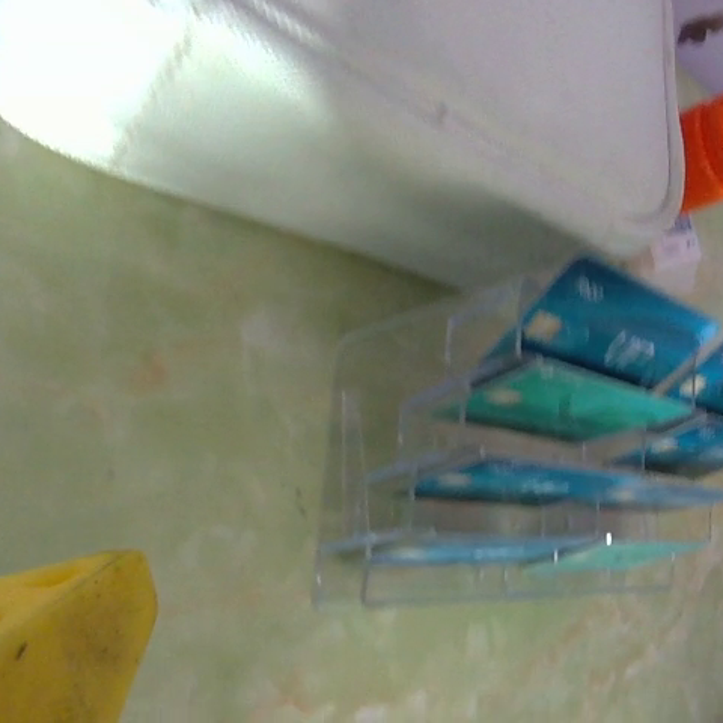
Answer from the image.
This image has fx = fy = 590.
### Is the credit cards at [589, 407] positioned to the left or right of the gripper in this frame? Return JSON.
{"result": "right"}

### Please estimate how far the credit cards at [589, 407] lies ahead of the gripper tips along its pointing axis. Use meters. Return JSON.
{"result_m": 0.104}

